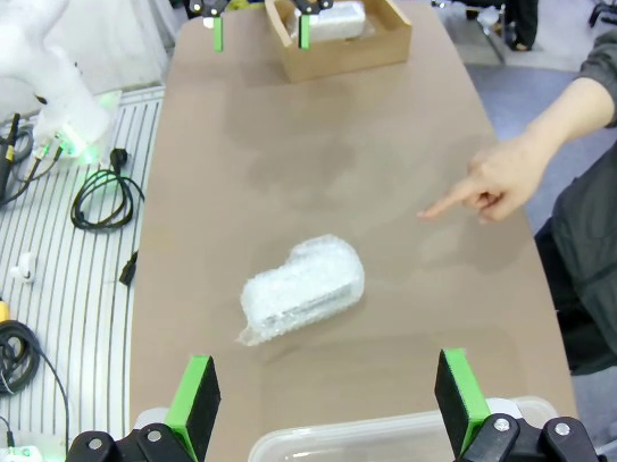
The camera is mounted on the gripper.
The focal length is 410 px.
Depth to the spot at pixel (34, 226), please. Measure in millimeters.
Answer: 790
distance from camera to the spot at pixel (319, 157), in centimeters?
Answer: 65.6
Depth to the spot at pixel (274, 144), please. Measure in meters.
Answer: 0.674
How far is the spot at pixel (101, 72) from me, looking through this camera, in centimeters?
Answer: 186.5
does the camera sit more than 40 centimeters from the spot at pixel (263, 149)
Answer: yes
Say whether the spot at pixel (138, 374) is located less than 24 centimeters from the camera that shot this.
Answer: no
